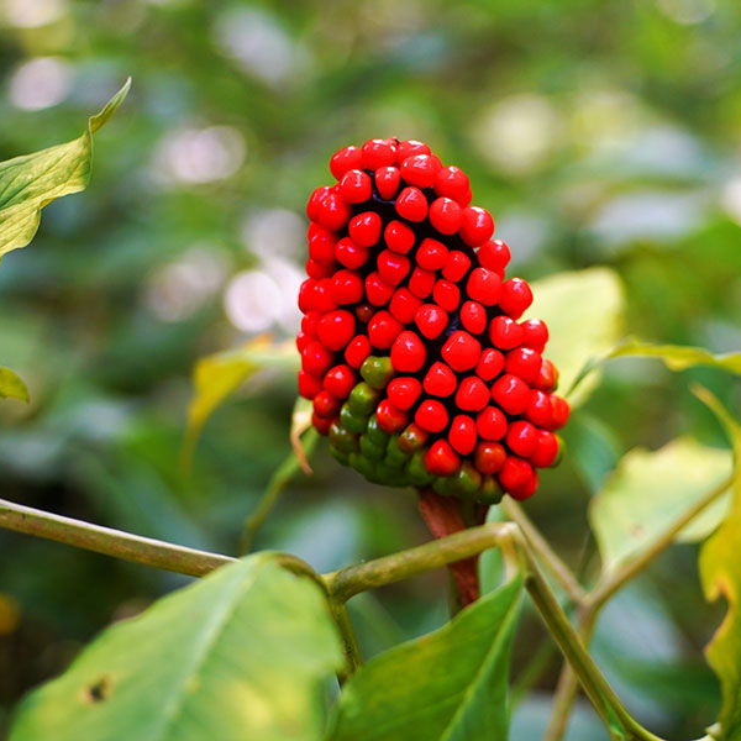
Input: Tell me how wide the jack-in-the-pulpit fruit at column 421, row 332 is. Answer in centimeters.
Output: 4.7
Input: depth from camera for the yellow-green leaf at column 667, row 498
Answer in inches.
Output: 15.6
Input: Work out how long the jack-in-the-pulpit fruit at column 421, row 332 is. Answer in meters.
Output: 0.073
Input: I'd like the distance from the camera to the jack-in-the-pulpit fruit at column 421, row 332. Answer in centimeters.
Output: 27.0
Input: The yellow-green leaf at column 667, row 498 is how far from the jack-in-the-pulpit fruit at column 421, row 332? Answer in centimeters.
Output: 14.9
